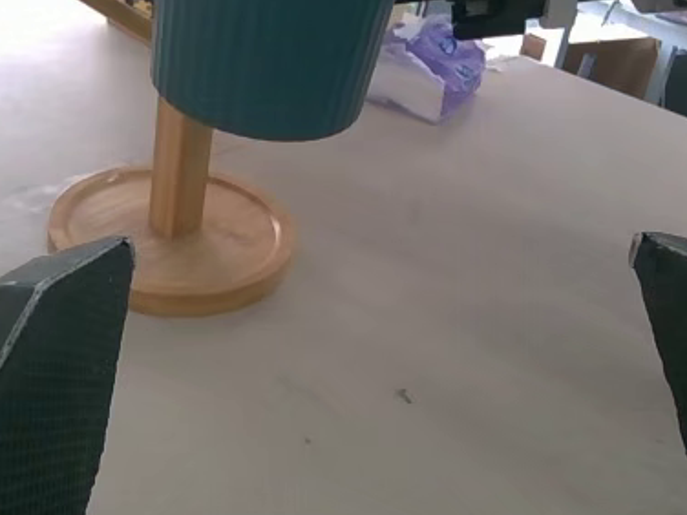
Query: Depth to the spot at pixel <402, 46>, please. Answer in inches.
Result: The camera is 21.3 inches from the spot at pixel <402, 46>.
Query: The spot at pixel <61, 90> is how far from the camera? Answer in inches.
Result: It's roughly 19.1 inches from the lens.
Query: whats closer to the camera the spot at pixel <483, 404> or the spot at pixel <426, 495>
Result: That's the spot at pixel <426, 495>.
